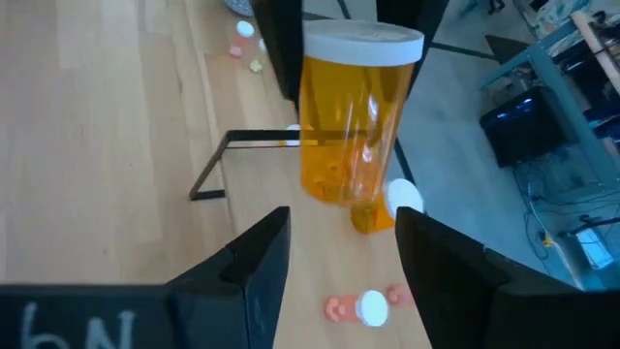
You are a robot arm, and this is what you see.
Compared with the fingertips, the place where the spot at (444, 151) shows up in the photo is higher.
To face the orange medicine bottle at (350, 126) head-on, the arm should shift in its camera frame up.
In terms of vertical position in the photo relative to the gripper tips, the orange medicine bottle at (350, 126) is further up.
